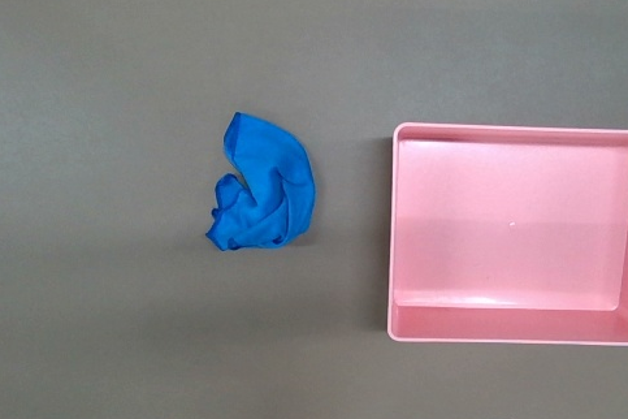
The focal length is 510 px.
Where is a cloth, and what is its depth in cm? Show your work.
Location: (265, 203)
Edge pixels: (255, 247), (277, 126)
Size in pixels = √((277 - 255)² + (247 - 126)²) = 123 px
Real size ≈ 15.1 cm
Distance = focal length × real size / size in pixels = 510 × 15.1 / 123 = 62.6 cm
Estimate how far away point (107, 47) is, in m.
0.610
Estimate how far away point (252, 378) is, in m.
0.689
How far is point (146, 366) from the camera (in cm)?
68.5
